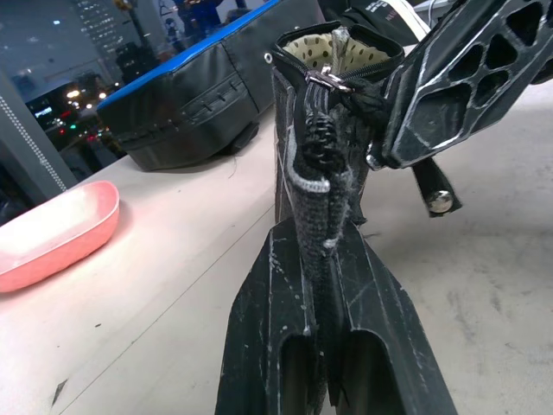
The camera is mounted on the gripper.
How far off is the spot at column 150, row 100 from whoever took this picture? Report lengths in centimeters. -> approximately 38.5cm
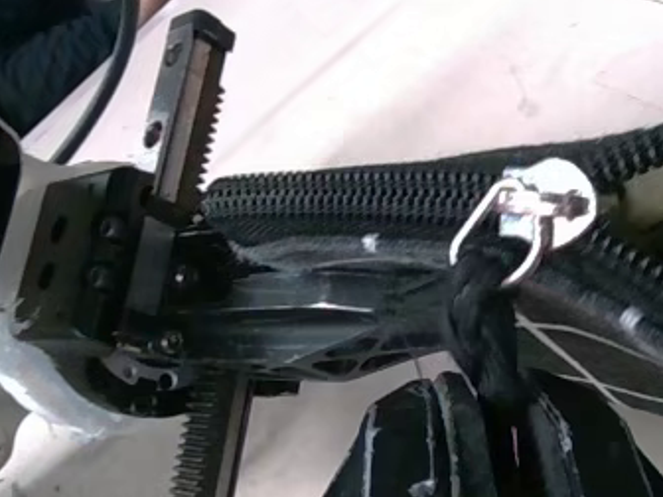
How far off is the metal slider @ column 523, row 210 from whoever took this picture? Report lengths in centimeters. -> approximately 8.0cm
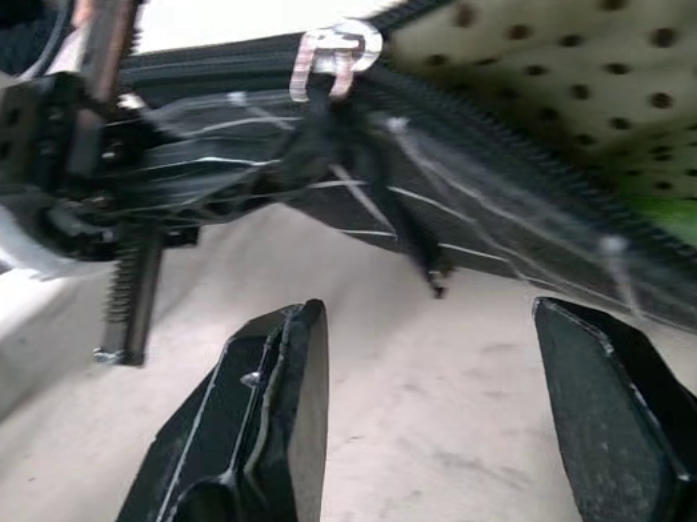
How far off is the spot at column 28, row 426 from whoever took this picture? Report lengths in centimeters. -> approximately 25.1cm
